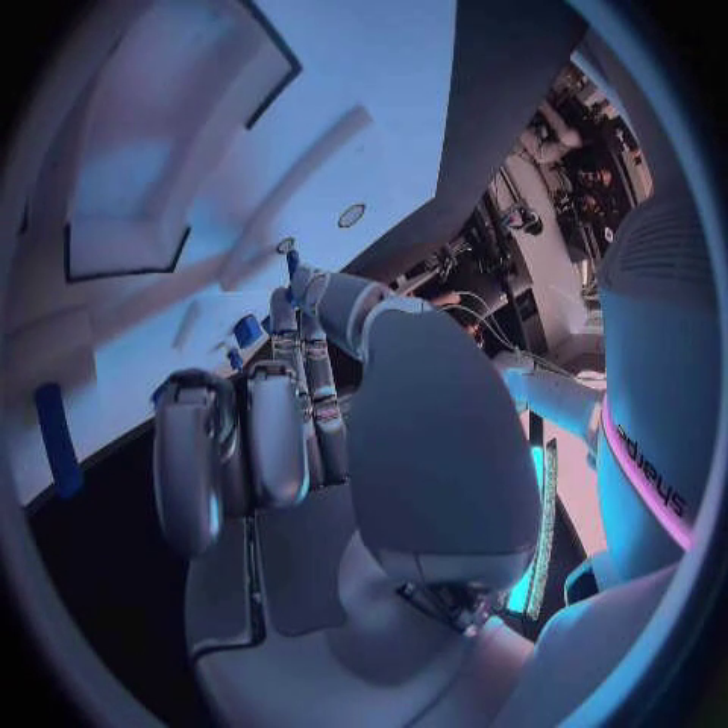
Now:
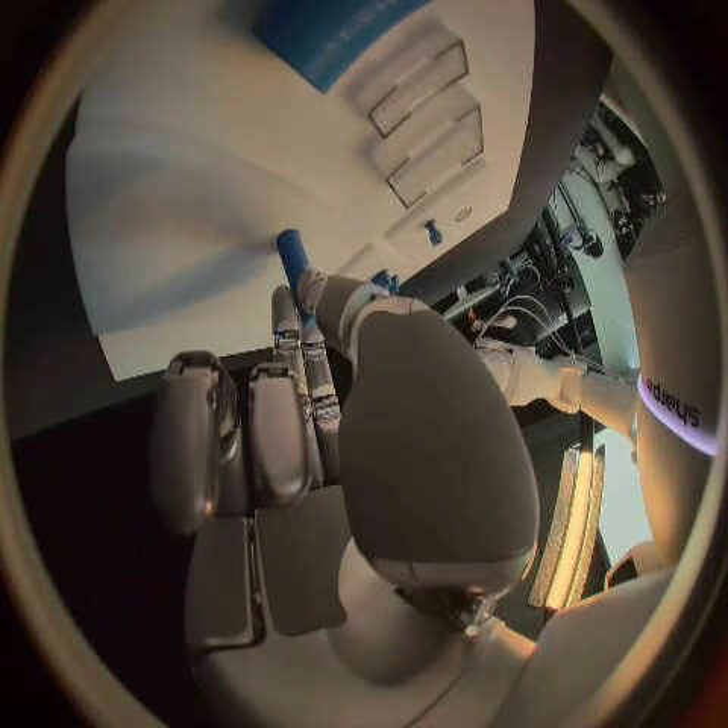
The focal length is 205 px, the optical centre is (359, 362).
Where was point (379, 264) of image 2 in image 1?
[236, 310]
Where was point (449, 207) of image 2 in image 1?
[316, 207]
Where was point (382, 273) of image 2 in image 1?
[245, 319]
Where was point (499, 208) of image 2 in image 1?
[423, 193]
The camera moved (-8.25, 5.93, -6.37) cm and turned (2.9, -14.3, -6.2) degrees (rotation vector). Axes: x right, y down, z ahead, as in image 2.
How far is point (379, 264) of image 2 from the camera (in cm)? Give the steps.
In image 1: (236, 310)
Lens distortion: too large to triangulate
Depth ≈ 23.5 cm
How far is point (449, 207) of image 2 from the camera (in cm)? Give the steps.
In image 1: (316, 207)
Lens distortion: too large to triangulate
Depth ≈ 17.3 cm
